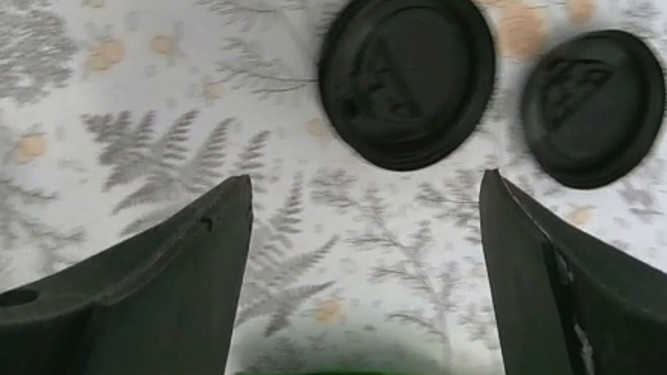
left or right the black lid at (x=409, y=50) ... right
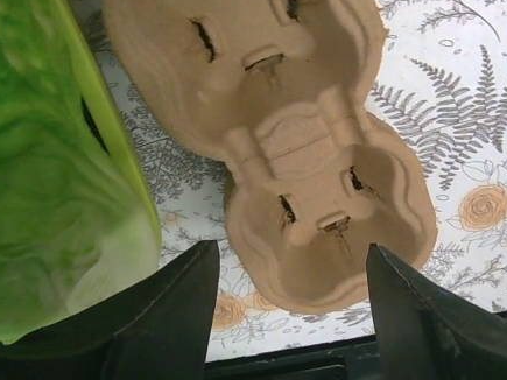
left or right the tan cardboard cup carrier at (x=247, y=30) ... left
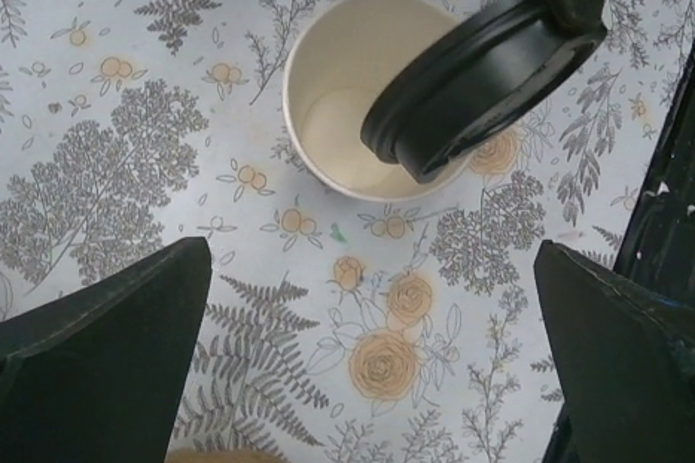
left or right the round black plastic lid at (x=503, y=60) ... right
